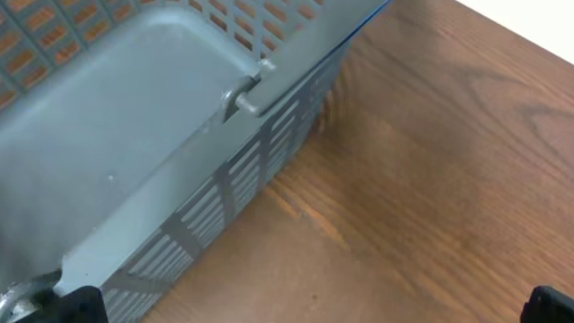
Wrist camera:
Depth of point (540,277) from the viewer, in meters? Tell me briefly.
Point (540,277) has a depth from the camera of 0.414 m.

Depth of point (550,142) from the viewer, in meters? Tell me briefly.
Point (550,142) has a depth from the camera of 0.470 m.

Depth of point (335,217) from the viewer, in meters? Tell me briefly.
Point (335,217) has a depth from the camera of 0.433 m.

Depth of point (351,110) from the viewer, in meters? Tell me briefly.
Point (351,110) has a depth from the camera of 0.478 m.

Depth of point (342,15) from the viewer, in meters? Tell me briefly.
Point (342,15) has a depth from the camera of 0.172 m.

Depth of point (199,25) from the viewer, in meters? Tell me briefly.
Point (199,25) has a depth from the camera of 0.474 m.

